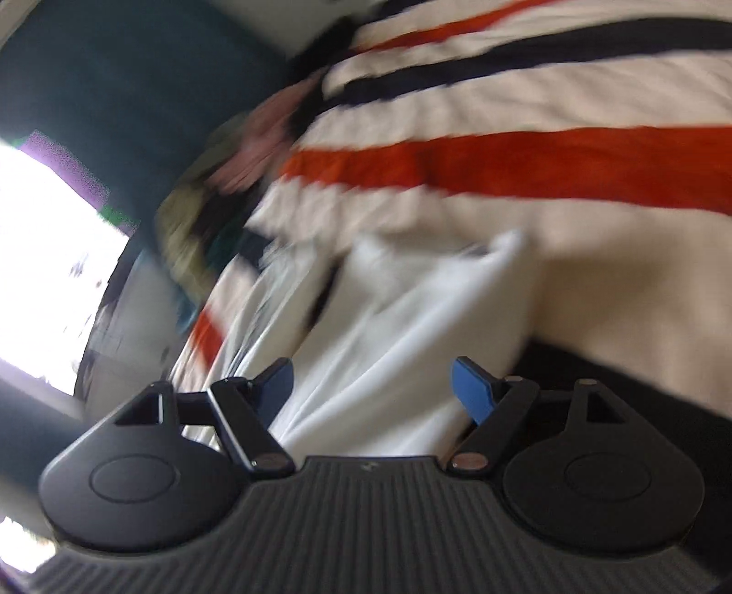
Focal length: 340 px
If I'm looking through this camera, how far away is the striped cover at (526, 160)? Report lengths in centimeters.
Approx. 27.9 cm.
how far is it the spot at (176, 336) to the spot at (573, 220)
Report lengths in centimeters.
Approx. 193.0 cm.
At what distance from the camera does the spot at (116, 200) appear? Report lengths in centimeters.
Approx. 134.4 cm.
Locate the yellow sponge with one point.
Yellow sponge not found.
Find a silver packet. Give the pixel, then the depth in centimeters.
Not in the image.
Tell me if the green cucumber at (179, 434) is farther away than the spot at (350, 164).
Not in view.
